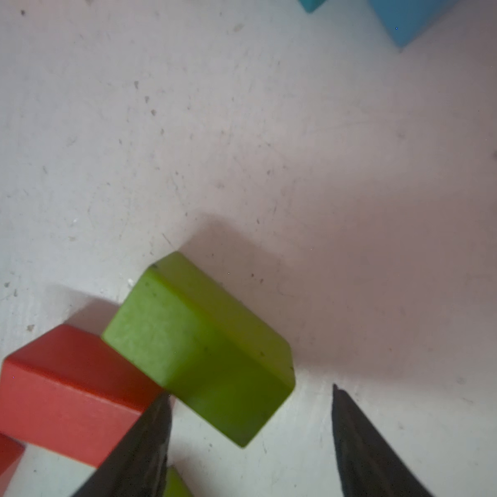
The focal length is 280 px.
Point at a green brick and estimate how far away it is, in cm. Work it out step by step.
Location: (183, 330)
Opposite edges: (133, 289), (277, 408)
Size in pixels = √((277 - 133)² + (408 - 289)²) = 187 px
Real size ≈ 6.1 cm
Depth = focal length × real size / size in pixels = 280 × 6.1 / 187 = 9.1 cm
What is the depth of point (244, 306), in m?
0.12
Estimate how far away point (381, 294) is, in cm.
11.8
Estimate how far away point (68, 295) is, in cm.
12.0
